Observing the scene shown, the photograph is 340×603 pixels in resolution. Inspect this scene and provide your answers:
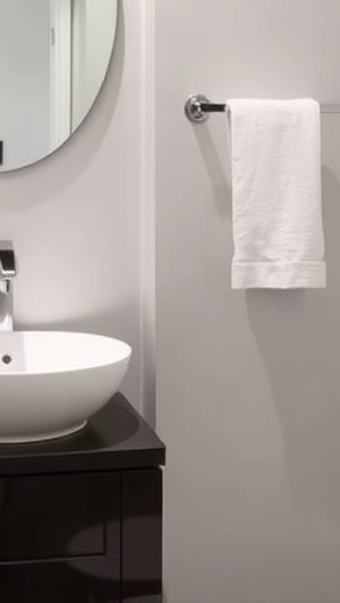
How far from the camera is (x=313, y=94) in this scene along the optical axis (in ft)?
8.09

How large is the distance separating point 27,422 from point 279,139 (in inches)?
32.6

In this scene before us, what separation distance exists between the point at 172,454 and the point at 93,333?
1.05ft

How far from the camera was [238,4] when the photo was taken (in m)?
2.40

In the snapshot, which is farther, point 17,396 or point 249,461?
point 249,461

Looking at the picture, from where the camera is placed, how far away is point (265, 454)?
2491 millimetres

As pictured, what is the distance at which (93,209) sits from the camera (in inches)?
98.1

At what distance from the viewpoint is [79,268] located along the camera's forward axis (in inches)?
98.2

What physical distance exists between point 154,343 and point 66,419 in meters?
0.44

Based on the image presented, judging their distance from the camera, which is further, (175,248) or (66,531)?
(175,248)

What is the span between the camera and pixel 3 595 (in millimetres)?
1983

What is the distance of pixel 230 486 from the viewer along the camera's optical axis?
8.12ft

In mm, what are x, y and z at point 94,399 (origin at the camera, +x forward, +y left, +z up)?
(2028, 135, -175)

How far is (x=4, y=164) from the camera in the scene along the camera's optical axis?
2438 millimetres

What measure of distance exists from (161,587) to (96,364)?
0.49 metres

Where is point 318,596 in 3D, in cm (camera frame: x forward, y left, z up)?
(256, -33, -66)

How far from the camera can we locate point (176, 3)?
2.36 metres

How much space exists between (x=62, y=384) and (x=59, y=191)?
654 mm

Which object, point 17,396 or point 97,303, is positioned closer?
point 17,396

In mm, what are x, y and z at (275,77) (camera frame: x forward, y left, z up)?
(2439, -229, 490)

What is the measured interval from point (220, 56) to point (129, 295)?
565mm
